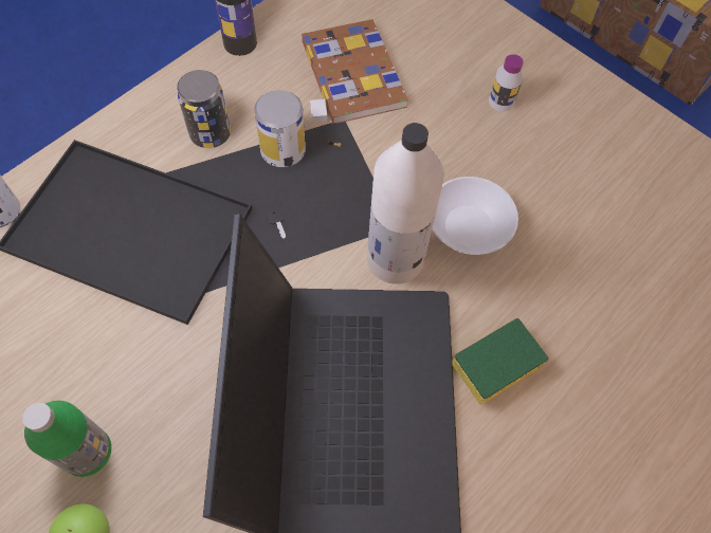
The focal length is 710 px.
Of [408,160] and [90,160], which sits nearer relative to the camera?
[408,160]

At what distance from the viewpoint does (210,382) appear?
1000 mm

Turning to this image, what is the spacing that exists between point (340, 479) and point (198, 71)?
643 mm

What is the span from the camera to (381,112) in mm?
1223

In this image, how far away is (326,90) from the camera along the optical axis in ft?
3.997

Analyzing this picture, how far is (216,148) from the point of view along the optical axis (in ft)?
3.876

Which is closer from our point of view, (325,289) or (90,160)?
(325,289)

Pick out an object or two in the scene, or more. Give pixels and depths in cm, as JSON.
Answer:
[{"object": "laptop", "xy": [330, 406], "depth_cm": 97.5}, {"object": "bowl", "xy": [474, 216], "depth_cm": 113.0}, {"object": "bottle", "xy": [403, 206], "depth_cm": 88.1}]

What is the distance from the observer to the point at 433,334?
102.7 centimetres

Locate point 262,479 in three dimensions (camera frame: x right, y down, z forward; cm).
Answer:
(-11.2, 25.8, 86.3)

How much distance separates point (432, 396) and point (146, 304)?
0.431 m

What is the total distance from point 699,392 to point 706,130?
1272mm

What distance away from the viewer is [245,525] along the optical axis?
0.799 meters

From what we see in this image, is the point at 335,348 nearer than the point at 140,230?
Yes

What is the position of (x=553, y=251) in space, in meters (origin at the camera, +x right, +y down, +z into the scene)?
(0.310, -0.024, 1.109)

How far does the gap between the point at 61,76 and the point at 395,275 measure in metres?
1.456

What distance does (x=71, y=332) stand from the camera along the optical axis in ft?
3.374

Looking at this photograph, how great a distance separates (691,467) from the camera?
3.153 ft
